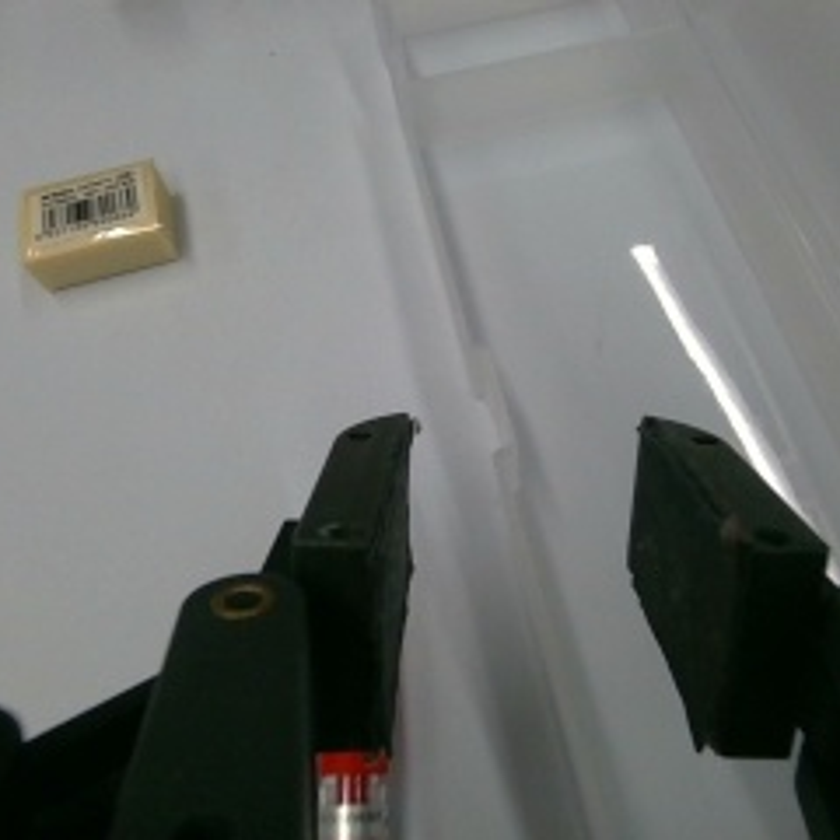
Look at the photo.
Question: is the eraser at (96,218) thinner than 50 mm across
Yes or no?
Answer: Yes.

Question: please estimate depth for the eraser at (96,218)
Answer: 6.9 in.

